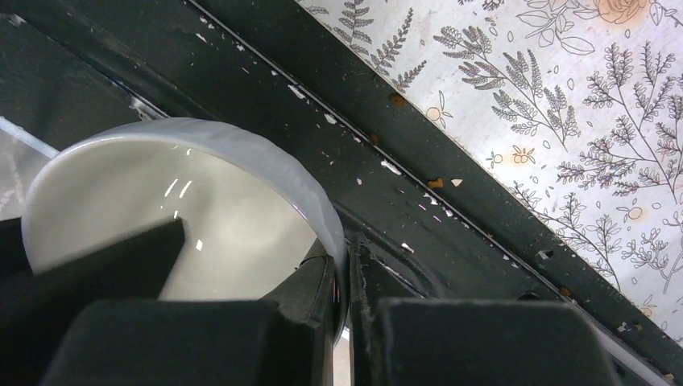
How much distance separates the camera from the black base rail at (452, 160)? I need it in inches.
Approximately 8.8 in.
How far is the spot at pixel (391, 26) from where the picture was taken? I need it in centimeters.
Approximately 19.0 cm.
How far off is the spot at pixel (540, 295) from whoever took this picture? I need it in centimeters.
Approximately 25.8 cm.
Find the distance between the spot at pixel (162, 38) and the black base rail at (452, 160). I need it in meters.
Approximately 0.183 m.
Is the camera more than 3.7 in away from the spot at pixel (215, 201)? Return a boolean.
True
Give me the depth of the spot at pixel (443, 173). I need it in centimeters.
Approximately 22.7 cm.
